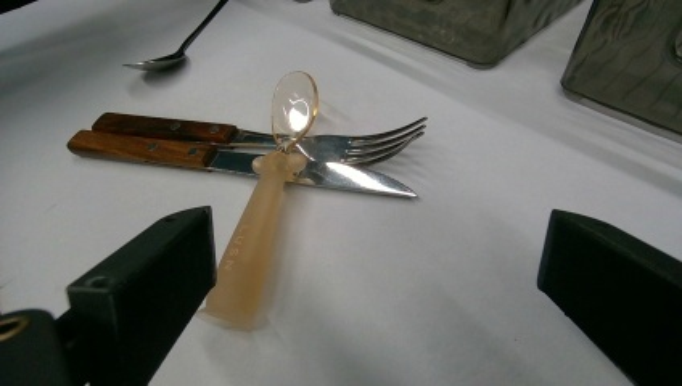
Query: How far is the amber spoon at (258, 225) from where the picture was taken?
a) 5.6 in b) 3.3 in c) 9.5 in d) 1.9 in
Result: a) 5.6 in
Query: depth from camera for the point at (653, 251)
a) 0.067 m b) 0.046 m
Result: a) 0.067 m
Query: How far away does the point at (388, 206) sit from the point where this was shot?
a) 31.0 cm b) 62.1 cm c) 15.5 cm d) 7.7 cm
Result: c) 15.5 cm
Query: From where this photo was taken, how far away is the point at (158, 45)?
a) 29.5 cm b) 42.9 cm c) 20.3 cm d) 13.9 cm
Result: a) 29.5 cm
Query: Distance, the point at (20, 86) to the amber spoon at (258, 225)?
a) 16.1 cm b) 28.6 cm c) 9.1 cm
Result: b) 28.6 cm
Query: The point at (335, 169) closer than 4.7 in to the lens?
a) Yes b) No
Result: b) No
